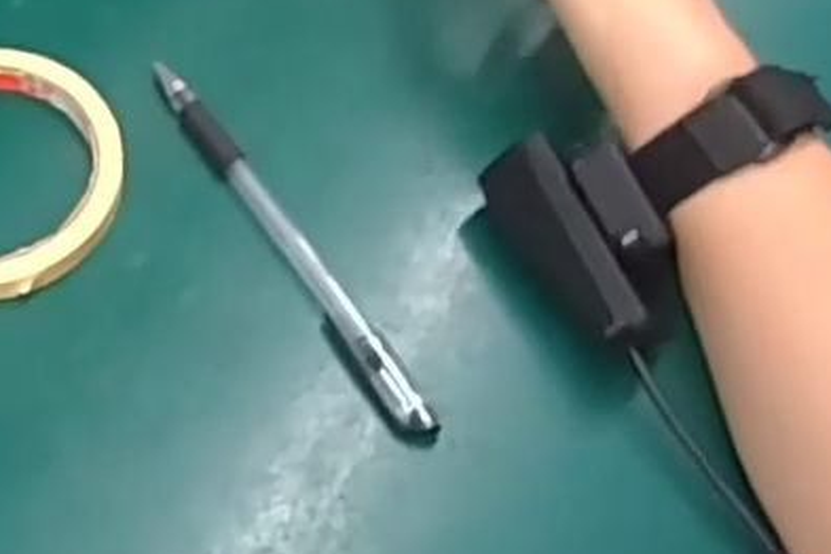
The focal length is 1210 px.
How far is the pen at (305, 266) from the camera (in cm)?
39.2
